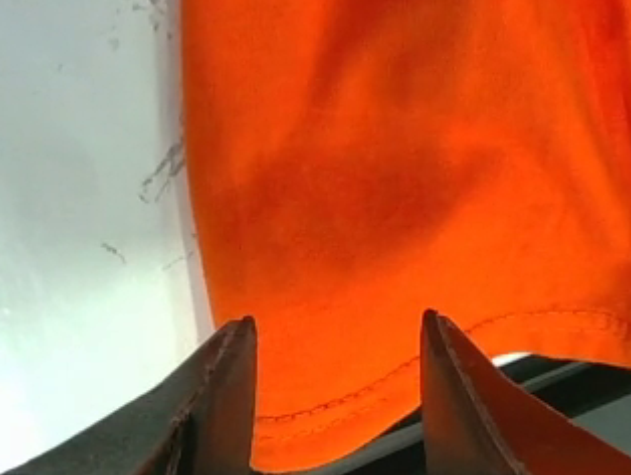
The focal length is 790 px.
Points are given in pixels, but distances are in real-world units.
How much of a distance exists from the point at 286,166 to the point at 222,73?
0.02 m

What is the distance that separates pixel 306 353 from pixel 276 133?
5.2 centimetres

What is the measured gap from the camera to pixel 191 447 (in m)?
0.09

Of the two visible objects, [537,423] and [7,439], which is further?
[7,439]

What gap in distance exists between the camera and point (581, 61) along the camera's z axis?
0.511ft

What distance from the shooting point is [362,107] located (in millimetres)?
153

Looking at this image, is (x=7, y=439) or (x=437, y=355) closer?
(x=437, y=355)

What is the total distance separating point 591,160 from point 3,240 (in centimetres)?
11.9

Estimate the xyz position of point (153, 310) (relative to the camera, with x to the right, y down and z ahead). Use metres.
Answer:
(-0.035, 0.016, 0.173)

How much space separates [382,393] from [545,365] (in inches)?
3.71

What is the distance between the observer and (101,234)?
15.7cm

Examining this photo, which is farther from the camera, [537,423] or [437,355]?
[437,355]

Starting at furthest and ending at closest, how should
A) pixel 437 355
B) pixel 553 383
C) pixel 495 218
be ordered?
pixel 553 383
pixel 495 218
pixel 437 355

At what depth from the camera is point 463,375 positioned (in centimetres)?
11.2

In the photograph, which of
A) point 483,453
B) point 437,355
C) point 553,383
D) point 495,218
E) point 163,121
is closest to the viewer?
point 483,453

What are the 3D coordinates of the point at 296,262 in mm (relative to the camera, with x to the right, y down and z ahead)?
(-4, 5, 165)

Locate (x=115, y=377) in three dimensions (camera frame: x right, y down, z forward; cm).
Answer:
(-4.5, 3.2, 18.0)

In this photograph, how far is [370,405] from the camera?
18.7 centimetres

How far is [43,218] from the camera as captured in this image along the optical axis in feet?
0.49

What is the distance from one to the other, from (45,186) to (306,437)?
0.08m

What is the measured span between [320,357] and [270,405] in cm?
1.6

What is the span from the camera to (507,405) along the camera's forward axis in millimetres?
100

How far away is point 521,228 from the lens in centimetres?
17.7
